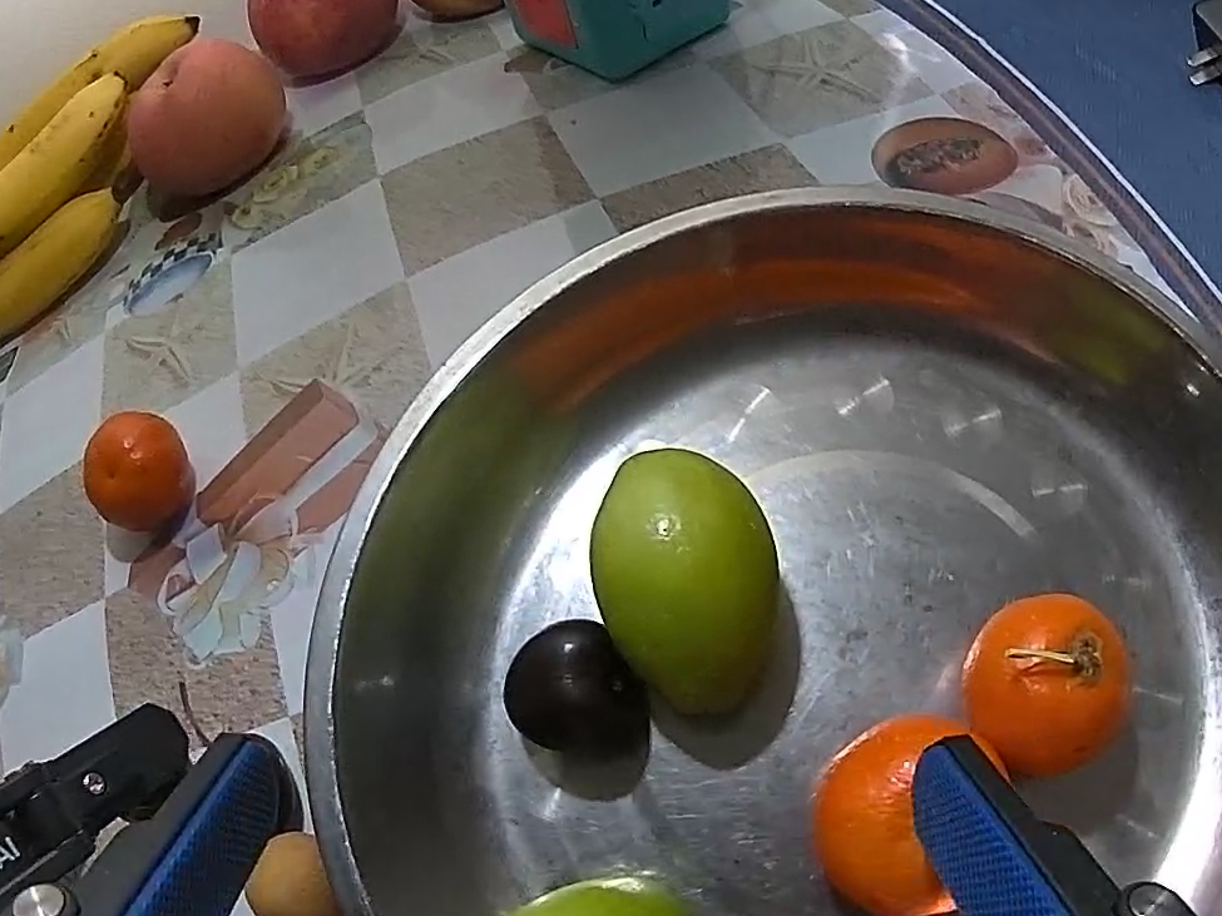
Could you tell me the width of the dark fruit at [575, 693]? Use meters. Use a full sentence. The breadth of the dark fruit at [575, 693] is about 0.030 meters.
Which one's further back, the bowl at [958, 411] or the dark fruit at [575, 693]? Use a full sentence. Looking at the bowl at [958, 411] and the dark fruit at [575, 693], the one further back is the bowl.
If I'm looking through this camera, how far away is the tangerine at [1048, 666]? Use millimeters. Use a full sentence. The estimated depth of the tangerine at [1048, 666] from the camera is 125 millimeters.
